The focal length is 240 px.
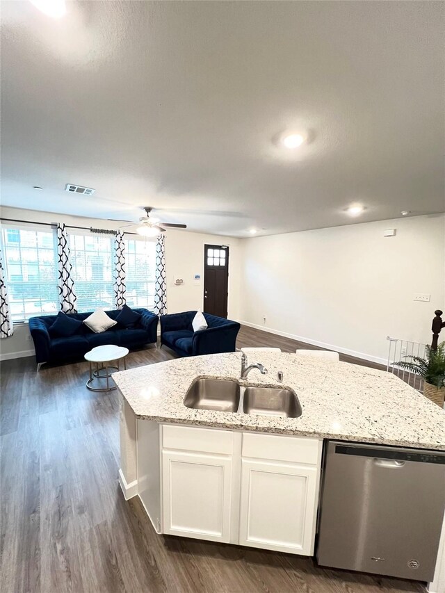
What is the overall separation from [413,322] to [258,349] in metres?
3.49

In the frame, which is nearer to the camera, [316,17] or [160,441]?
[316,17]

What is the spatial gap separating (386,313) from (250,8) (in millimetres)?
4879

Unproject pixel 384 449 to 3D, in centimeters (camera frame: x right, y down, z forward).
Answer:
(82, 78, 121)

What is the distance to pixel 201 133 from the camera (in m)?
1.80

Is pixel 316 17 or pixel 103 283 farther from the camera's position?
pixel 103 283

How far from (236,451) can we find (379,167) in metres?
2.69

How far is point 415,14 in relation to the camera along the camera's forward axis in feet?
3.03

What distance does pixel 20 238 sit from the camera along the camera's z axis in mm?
4391

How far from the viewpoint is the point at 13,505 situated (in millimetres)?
1688

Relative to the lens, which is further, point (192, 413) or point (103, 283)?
point (103, 283)

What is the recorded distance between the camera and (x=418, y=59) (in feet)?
3.67

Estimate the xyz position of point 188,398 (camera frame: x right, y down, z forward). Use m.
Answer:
(-0.25, 0.73, 1.70)

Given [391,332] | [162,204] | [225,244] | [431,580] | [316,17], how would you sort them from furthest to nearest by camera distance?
[225,244], [391,332], [162,204], [431,580], [316,17]

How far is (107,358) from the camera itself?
3340 mm

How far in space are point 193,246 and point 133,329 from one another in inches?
110

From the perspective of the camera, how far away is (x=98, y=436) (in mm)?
2412

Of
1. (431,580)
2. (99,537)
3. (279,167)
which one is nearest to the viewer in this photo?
(431,580)

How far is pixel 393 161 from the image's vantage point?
2127 millimetres

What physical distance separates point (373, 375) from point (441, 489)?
0.79 meters

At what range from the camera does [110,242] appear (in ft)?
17.4

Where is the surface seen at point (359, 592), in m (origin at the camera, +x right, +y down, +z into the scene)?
(0.75, 1.62, 1.29)

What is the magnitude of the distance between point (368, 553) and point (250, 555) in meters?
0.67
